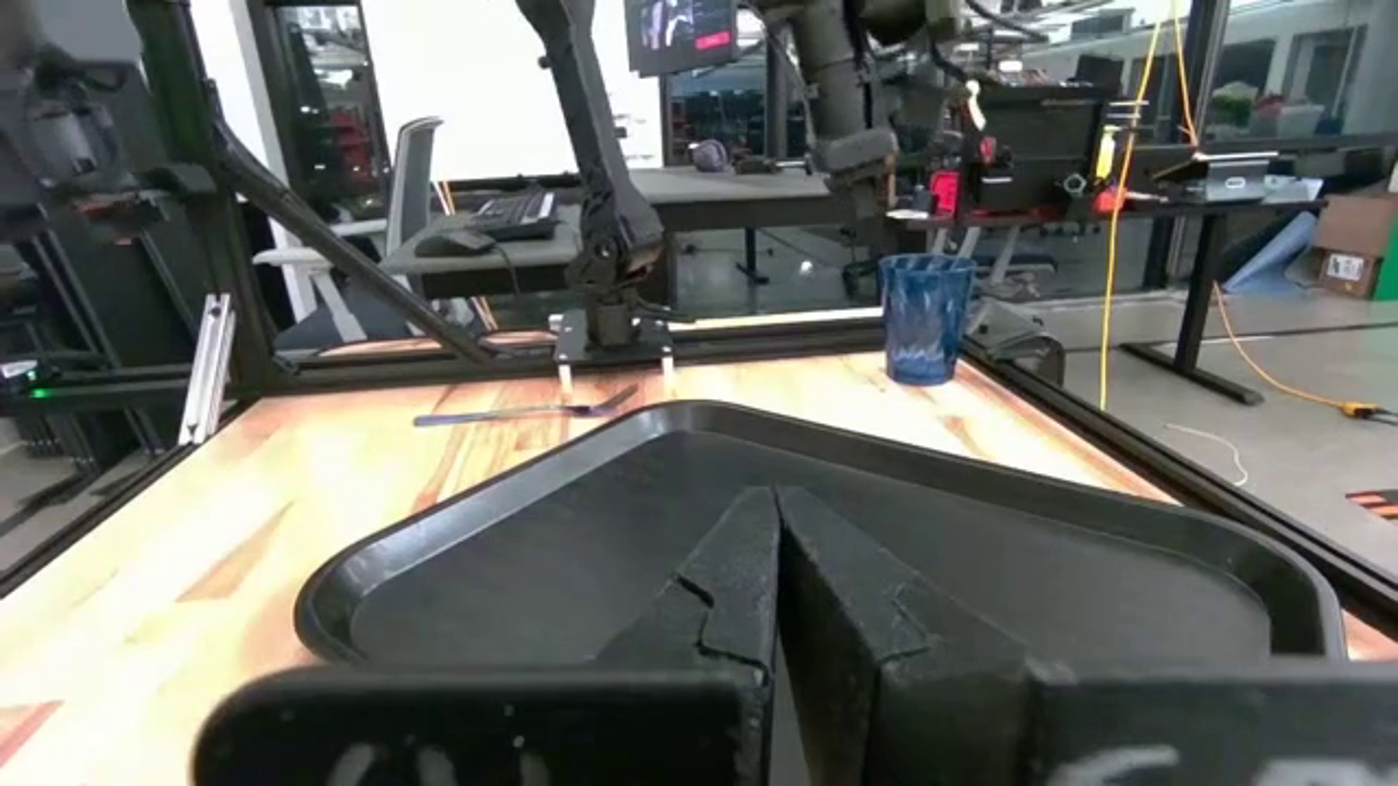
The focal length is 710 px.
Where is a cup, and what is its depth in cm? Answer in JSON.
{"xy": [925, 276], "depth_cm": 64.5}
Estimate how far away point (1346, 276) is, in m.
3.802
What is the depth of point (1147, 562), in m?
0.394
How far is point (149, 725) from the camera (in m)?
0.316
